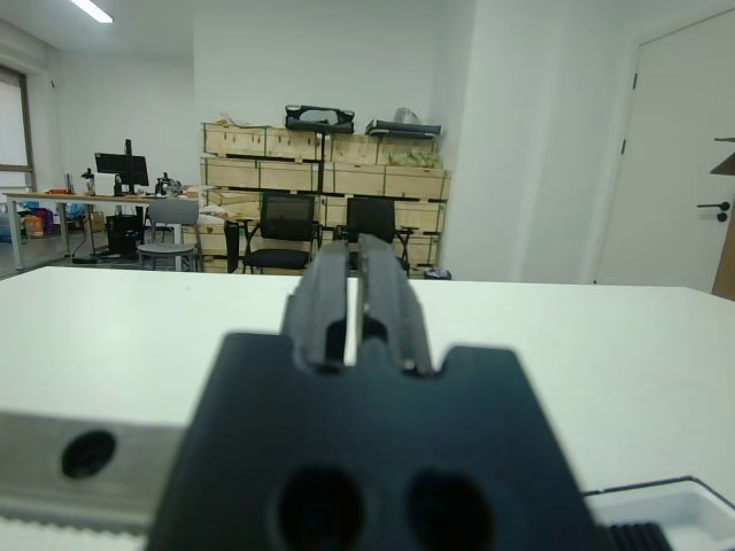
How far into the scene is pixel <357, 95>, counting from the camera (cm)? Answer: 307.1 centimetres
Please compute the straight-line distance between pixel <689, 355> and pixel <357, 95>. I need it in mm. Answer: 3199 millimetres
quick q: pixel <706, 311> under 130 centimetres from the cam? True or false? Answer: true
